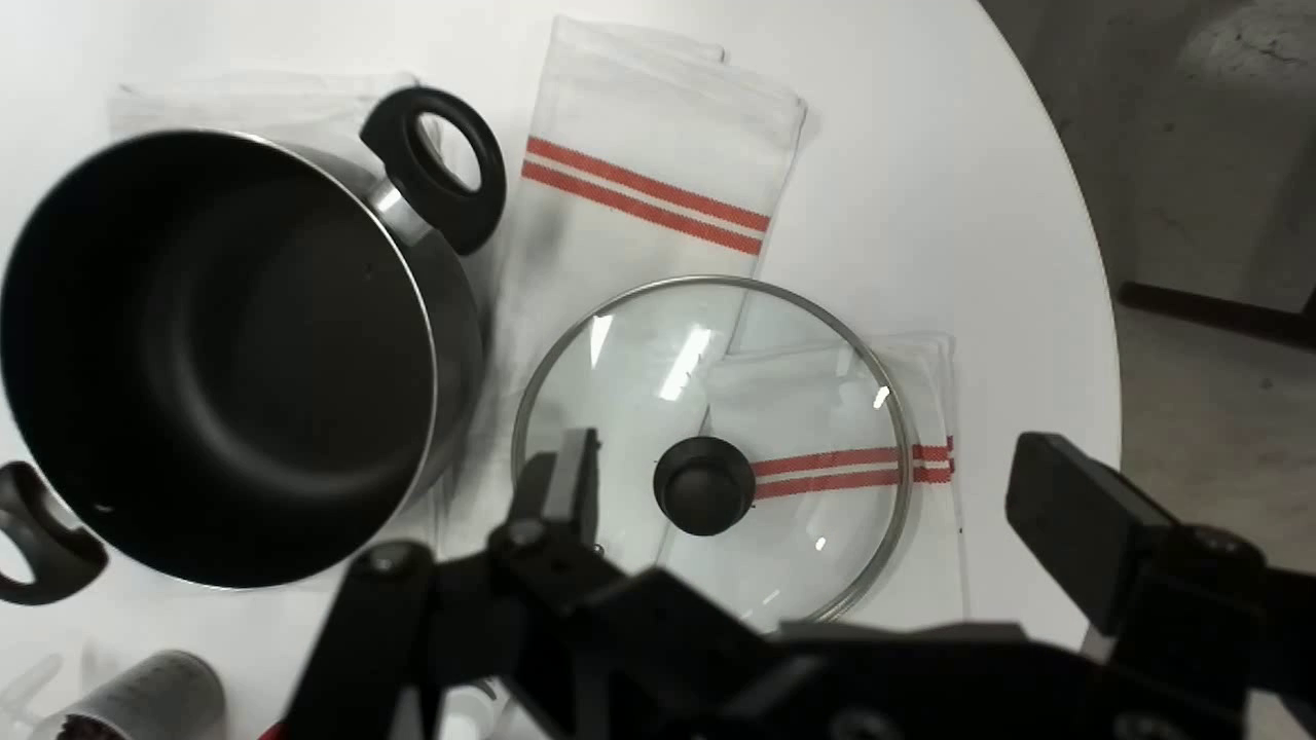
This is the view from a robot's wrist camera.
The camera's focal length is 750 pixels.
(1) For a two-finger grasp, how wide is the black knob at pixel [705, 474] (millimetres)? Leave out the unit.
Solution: 58
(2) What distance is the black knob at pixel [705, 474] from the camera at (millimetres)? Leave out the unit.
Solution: 430
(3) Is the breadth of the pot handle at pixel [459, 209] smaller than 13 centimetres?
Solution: yes
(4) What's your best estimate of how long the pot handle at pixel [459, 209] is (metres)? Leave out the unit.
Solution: 0.078
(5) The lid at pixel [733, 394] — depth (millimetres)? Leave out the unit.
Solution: 470
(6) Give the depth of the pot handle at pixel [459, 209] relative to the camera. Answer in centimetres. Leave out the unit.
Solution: 36.7
